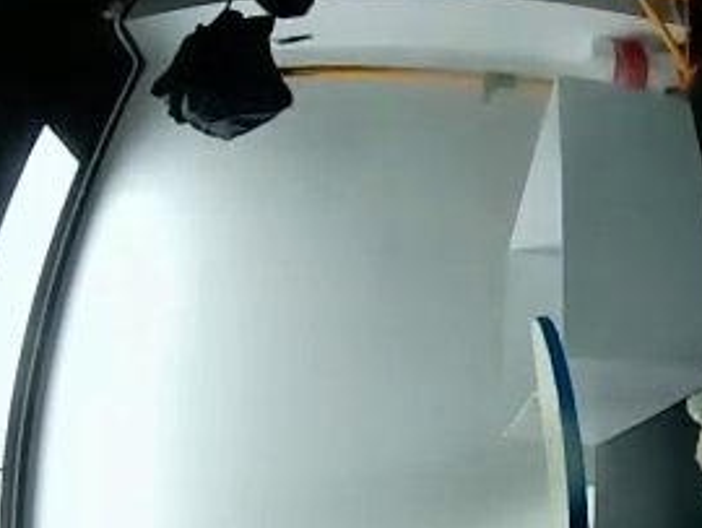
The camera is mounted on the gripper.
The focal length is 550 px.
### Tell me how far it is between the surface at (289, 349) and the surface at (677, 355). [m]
Looks like 1.429 metres.

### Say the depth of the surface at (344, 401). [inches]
Roughly 63.3 inches from the viewpoint.

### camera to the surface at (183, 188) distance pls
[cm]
About 205.0 centimetres.

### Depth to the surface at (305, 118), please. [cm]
I'd estimate 203.5 centimetres.

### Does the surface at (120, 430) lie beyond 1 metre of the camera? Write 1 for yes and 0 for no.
1

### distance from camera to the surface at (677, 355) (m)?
That's 0.354 metres.

